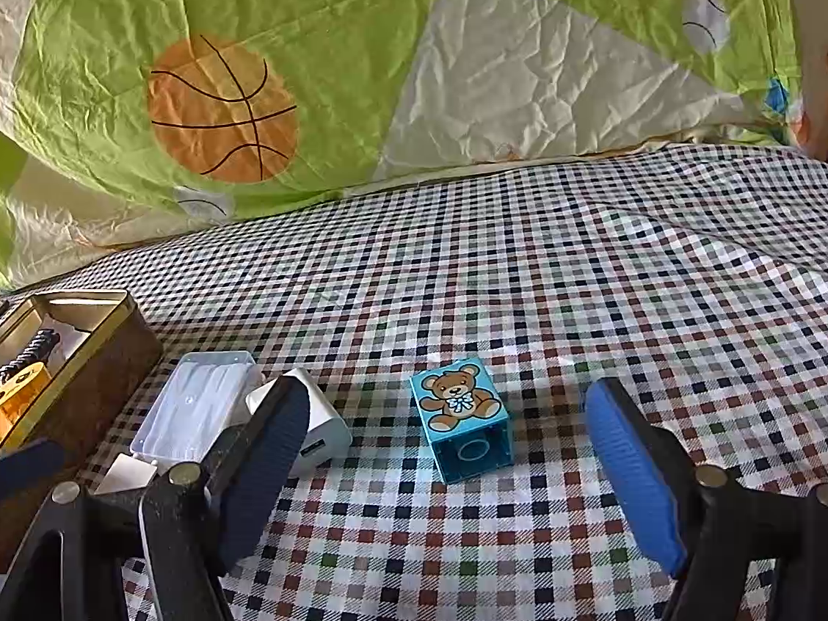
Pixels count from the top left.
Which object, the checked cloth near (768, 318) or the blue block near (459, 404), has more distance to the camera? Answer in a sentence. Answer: I'd go with the checked cloth.
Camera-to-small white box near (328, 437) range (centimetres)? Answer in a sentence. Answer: It's roughly 18.6 cm from the lens.
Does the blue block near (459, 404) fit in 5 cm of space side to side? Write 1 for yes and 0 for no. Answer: 1
